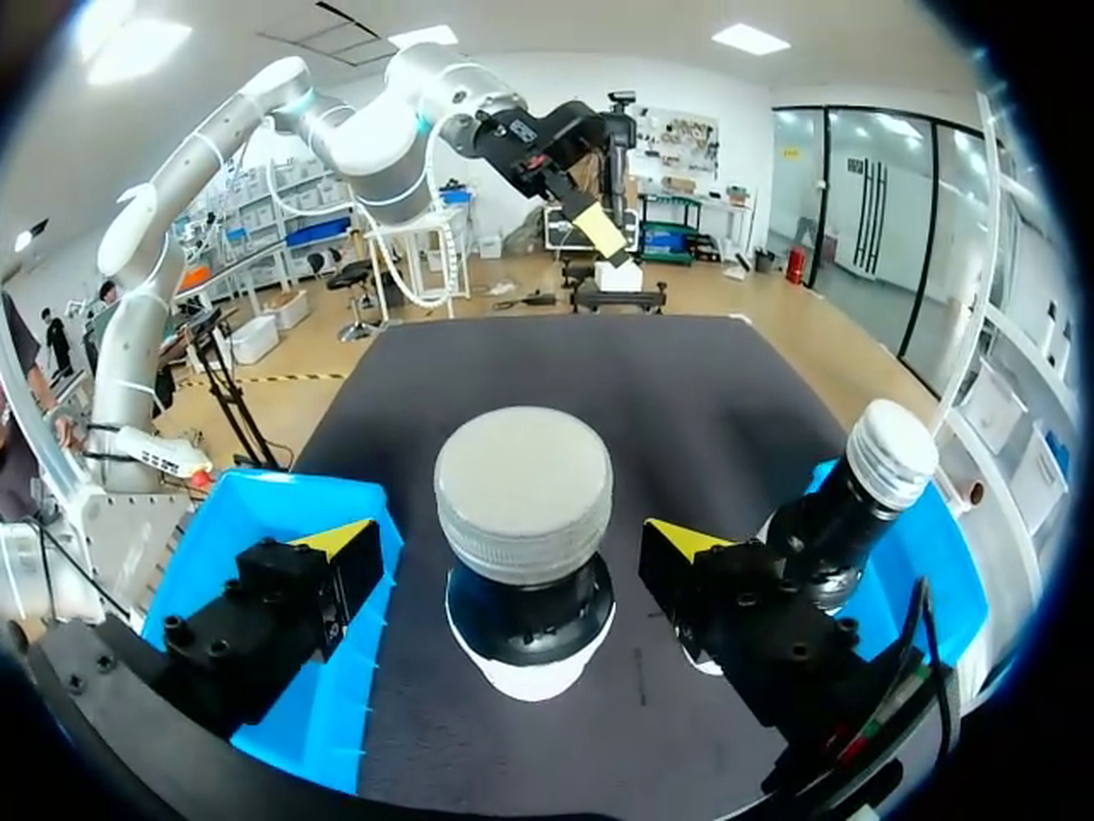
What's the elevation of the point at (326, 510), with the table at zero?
4.4 cm.
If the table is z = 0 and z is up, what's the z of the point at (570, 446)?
20.0 cm.
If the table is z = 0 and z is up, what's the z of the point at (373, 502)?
6.9 cm.
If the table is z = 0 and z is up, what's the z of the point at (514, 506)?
19.8 cm.
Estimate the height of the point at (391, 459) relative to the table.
0.0 cm.
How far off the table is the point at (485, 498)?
19.8 cm.
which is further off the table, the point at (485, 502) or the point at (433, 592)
The point at (485, 502).
